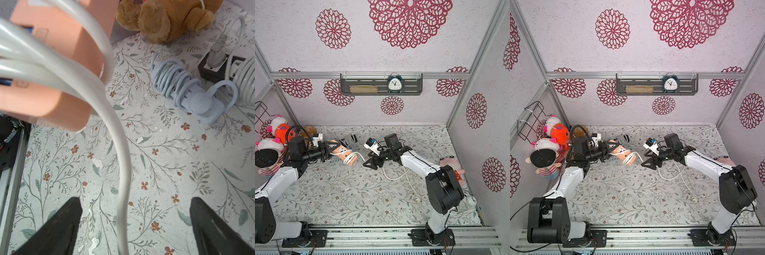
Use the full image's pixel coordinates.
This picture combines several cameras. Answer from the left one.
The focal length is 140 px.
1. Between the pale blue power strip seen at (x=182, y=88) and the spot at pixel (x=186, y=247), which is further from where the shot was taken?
In this photo, of the spot at pixel (x=186, y=247) and the pale blue power strip seen at (x=182, y=88), the more distant one is the pale blue power strip seen at (x=182, y=88).
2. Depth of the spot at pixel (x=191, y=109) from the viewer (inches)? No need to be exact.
In this image, the depth of the spot at pixel (x=191, y=109) is roughly 10 in.
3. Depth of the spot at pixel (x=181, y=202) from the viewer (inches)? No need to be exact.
In camera coordinates, the spot at pixel (x=181, y=202) has a depth of 9 in.
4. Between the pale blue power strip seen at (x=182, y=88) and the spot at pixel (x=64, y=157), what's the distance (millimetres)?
Measured in 3D, the distance from the pale blue power strip seen at (x=182, y=88) to the spot at pixel (x=64, y=157) is 291 mm.
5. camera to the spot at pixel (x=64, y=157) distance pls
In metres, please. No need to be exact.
The camera sees the spot at pixel (x=64, y=157) at a depth of 0.34 m.
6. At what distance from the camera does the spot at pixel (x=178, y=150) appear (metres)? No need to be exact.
The distance between the lens and the spot at pixel (x=178, y=150) is 0.27 m.
